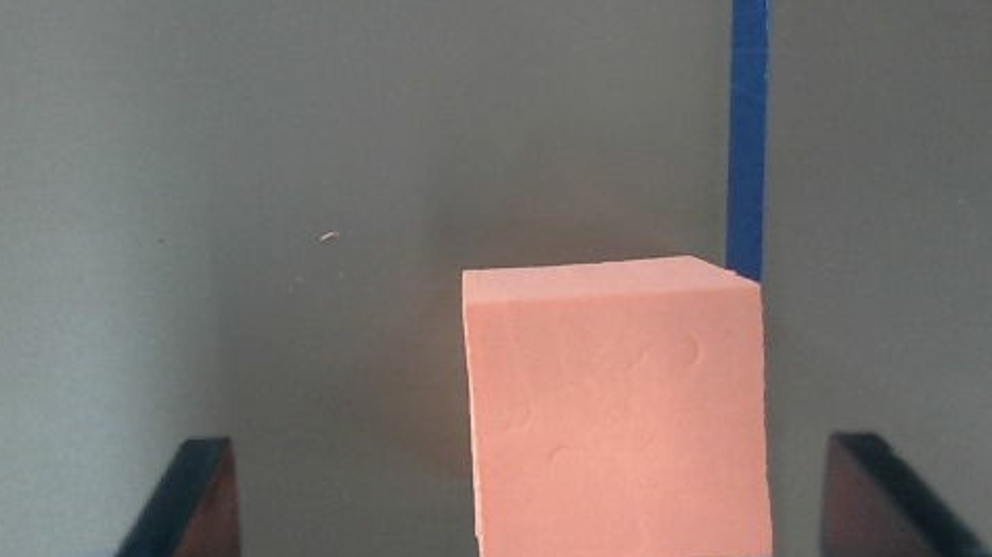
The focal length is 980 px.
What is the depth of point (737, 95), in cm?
25.9
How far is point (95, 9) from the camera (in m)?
0.254
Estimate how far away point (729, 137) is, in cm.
26.0
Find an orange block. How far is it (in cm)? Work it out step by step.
Location: (614, 371)
Opposite edges: (472, 424), (762, 407)
Size in the image = sqrt((762 - 472)^2 + (424 - 407)^2) = 290 px
Actual size ≈ 6.1 cm
Distance from the camera = focal length * actual size / size in the image = 980 * 6.1 / 290 = 20.6 cm
